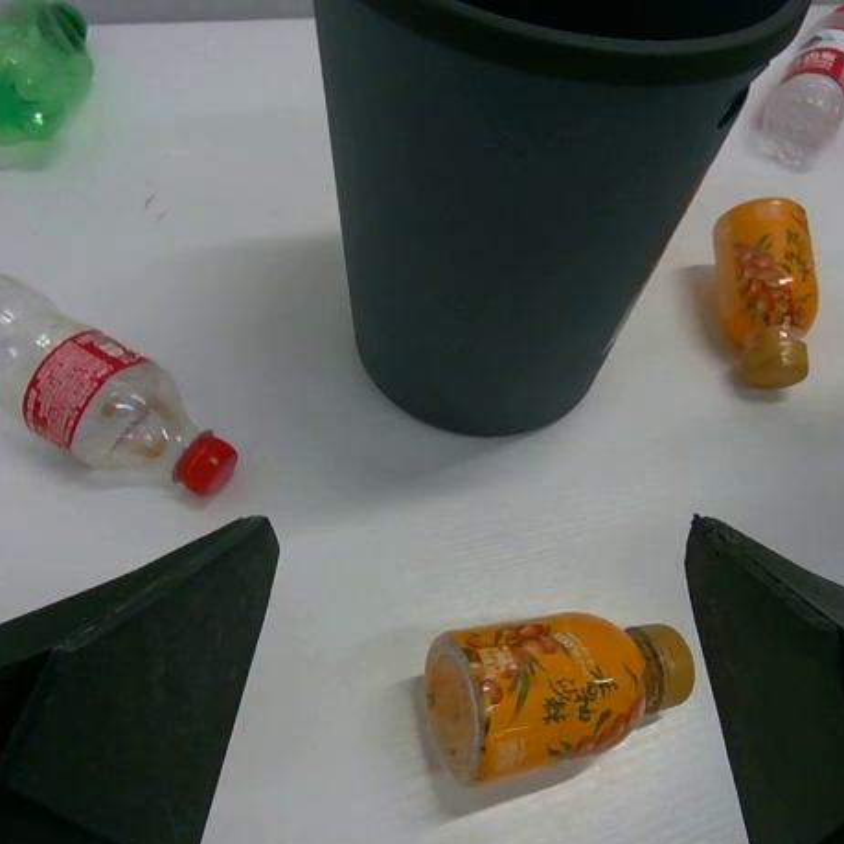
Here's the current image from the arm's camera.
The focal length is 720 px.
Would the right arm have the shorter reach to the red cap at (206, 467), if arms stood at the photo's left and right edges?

no

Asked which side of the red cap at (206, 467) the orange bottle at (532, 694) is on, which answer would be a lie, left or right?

left

